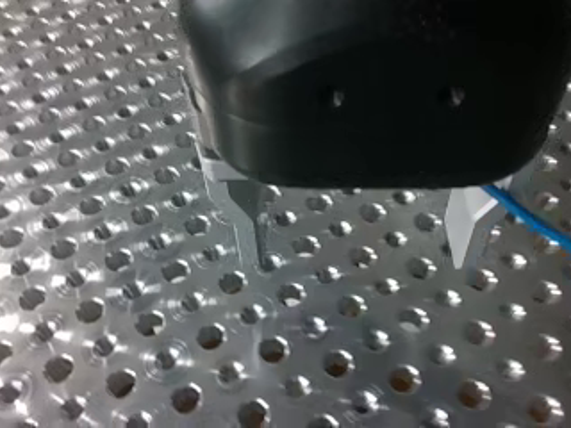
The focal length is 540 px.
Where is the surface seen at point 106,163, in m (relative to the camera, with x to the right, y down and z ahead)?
(-0.070, -0.020, 0.218)

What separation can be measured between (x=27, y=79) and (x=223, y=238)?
131 mm

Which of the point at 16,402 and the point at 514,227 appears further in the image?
the point at 514,227

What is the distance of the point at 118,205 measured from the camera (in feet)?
0.670

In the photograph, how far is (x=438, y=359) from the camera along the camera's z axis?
0.161 metres

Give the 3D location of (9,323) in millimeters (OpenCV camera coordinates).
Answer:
(-87, 35, 176)

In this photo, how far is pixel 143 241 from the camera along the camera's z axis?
0.194m

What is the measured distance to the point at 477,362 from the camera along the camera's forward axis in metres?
0.160

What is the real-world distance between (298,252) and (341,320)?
0.030m

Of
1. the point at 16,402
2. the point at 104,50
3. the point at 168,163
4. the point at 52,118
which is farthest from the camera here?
the point at 104,50

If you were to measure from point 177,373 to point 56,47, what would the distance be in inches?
7.06

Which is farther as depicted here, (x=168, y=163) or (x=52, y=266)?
(x=168, y=163)

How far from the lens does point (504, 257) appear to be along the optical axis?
18.2 cm

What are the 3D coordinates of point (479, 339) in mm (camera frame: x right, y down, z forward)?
(60, 39, 165)

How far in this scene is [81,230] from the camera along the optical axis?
197 mm

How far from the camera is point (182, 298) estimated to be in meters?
0.179

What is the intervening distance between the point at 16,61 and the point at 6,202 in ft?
0.285

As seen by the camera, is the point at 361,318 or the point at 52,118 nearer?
the point at 361,318

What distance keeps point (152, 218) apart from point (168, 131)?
0.044 m

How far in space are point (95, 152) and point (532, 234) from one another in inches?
6.66

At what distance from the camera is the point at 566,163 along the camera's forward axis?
20.7 centimetres

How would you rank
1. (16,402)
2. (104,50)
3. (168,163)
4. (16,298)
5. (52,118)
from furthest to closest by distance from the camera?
(104,50) > (52,118) > (168,163) > (16,298) > (16,402)

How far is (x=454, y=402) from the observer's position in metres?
0.153
